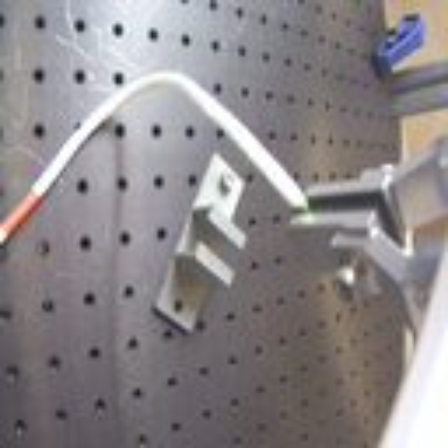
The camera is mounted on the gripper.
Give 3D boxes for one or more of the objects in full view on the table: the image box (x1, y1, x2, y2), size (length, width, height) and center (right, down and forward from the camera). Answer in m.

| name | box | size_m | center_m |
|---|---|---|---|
| metal bracket | [154, 154, 245, 332] | [0.087, 0.030, 0.028] | [-0.008, 0.008, 0.232] |

